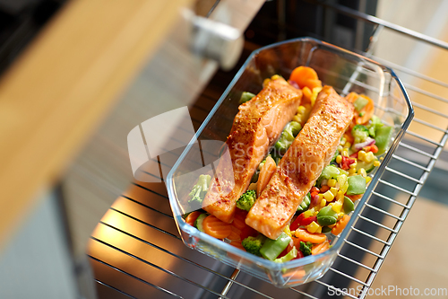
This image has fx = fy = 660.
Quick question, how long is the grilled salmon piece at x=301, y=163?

139 mm.

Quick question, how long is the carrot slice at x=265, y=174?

35 mm.

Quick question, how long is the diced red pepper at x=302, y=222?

24 mm.

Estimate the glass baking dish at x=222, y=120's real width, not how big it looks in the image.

171 mm.

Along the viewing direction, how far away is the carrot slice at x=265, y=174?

588 mm.

